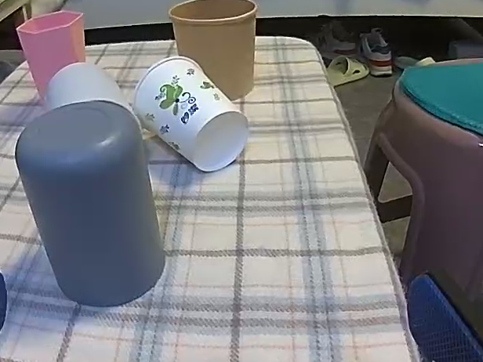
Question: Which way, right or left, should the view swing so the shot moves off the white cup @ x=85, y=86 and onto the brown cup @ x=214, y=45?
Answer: Right.

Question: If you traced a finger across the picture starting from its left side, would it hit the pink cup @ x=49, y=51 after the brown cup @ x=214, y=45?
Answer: No.

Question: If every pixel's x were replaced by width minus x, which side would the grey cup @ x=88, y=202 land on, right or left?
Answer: Right.

